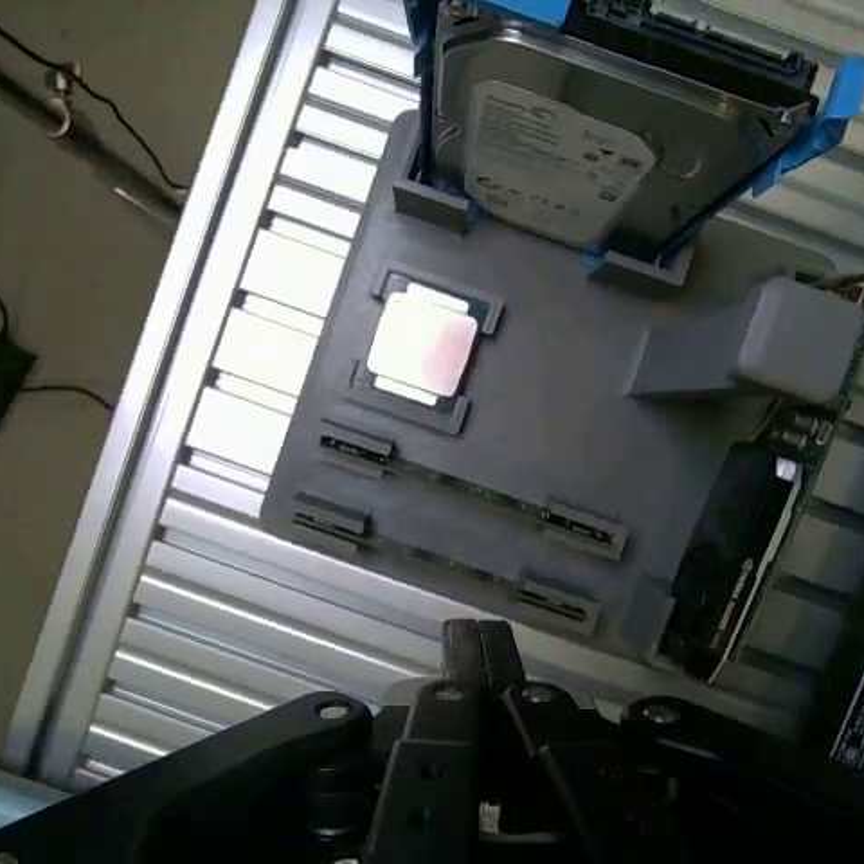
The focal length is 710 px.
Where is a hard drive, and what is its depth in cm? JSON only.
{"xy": [602, 137], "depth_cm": 21.4}
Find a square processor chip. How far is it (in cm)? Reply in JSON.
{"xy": [425, 341], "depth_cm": 31.3}
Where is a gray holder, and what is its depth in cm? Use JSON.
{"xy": [602, 450], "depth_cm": 32.7}
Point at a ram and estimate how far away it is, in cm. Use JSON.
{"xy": [467, 492], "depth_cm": 32.9}
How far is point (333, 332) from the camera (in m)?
0.33
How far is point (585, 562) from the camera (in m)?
0.33
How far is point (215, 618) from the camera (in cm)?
34.2
